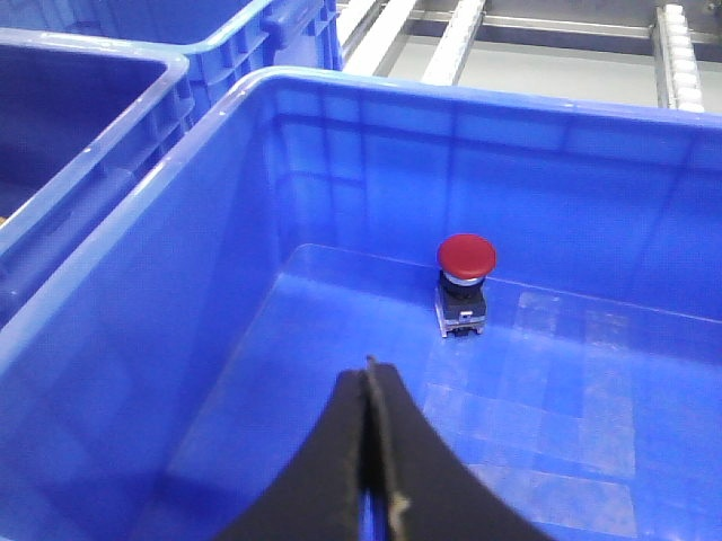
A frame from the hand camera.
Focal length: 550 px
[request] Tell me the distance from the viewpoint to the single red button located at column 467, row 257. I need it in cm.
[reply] 35.0 centimeters
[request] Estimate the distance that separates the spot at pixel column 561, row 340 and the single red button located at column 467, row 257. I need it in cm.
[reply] 9.9 centimeters
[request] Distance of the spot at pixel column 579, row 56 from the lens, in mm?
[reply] 880 millimeters
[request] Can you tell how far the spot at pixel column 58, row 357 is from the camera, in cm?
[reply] 23.2 centimeters
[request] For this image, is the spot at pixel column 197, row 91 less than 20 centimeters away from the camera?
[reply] nope
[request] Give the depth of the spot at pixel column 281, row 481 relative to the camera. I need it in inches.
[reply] 3.0 inches
